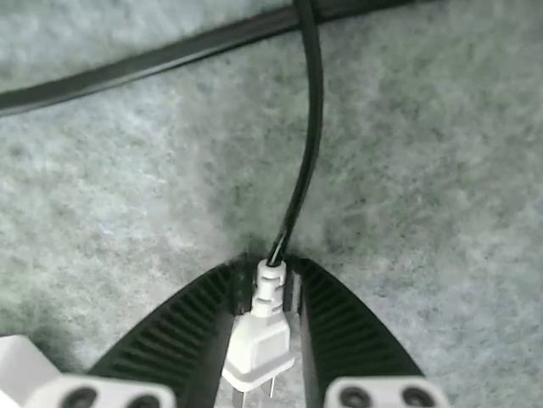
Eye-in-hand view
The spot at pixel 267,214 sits thirteen centimetres from the camera.
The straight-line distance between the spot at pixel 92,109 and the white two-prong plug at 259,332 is nine centimetres.
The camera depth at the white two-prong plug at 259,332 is thirteen centimetres.
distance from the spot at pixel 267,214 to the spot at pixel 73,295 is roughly nine centimetres
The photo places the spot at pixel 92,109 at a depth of twelve centimetres.
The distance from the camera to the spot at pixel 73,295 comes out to fifteen centimetres.
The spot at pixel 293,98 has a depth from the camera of twelve centimetres.
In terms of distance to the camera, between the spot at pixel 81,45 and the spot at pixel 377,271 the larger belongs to the spot at pixel 377,271.
